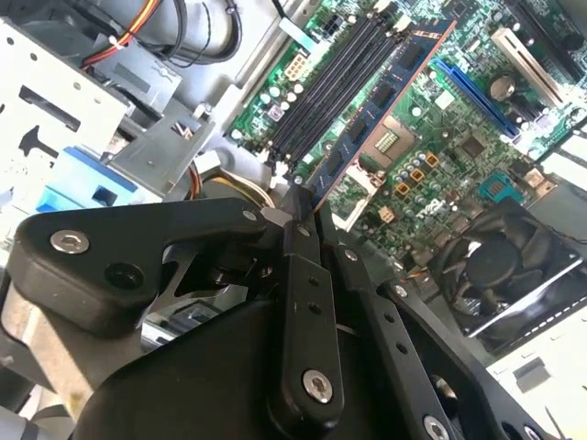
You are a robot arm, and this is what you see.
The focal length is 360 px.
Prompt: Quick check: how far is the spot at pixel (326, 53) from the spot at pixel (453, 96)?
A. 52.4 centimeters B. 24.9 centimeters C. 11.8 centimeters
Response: C.

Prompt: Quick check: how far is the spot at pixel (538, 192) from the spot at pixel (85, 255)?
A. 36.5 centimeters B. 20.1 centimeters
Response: A.

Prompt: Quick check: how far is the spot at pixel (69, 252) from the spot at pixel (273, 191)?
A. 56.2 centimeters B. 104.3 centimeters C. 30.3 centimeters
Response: C.

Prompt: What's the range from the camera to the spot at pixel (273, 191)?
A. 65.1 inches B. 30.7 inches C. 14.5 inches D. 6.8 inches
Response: C.

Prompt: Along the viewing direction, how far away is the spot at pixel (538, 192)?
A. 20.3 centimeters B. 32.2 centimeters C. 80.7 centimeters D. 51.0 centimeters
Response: B.

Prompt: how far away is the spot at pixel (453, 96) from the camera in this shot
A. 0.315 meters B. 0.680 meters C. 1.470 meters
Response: A.

